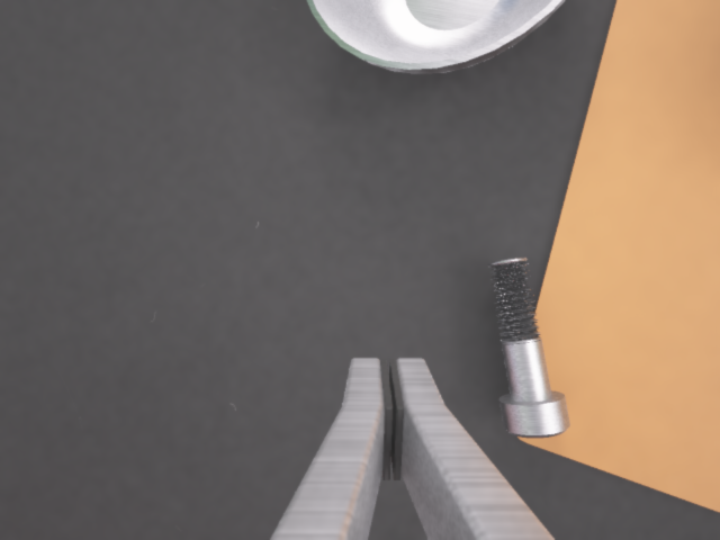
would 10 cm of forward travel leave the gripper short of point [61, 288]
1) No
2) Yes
2
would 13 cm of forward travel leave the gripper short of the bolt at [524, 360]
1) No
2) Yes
1
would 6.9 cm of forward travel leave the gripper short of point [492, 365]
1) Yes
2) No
1
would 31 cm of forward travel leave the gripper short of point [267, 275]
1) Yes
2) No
2
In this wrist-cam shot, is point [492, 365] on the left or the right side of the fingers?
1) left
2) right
2
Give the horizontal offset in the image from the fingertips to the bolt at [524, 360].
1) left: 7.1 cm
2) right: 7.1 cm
2
